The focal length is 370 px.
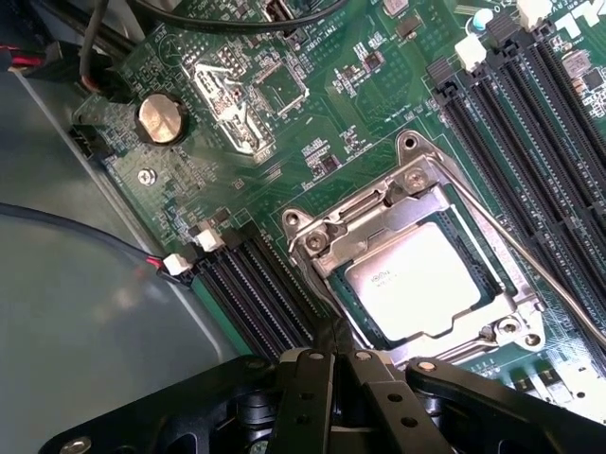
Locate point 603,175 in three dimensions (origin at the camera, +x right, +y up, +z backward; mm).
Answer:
(105, 20, -129)

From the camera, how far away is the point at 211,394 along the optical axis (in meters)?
0.089

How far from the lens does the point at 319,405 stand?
8.2 centimetres

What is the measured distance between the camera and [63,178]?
155mm

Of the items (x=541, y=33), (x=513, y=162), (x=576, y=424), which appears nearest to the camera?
(x=576, y=424)

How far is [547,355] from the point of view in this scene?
15.2 centimetres

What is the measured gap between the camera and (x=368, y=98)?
5.58 inches

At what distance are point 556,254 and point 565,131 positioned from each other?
45 mm

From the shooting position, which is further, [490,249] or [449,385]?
[490,249]

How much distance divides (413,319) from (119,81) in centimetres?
15.8

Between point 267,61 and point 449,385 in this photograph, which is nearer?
point 449,385

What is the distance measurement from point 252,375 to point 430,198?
0.088 metres

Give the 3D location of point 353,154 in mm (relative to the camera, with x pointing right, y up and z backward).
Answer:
(20, 31, -148)

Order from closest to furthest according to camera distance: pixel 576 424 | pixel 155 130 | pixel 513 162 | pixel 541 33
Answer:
1. pixel 576 424
2. pixel 541 33
3. pixel 513 162
4. pixel 155 130

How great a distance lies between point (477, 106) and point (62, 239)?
160 millimetres

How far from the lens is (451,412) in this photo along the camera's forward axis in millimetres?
94

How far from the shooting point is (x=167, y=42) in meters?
0.153

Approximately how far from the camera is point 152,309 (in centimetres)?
15.9

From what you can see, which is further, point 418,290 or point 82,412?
point 418,290

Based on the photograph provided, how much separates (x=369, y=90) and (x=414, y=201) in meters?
0.046

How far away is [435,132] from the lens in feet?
0.459

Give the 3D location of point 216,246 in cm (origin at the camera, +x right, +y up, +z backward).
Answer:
(-3.5, -0.6, -15.2)

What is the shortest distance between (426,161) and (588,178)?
56 millimetres
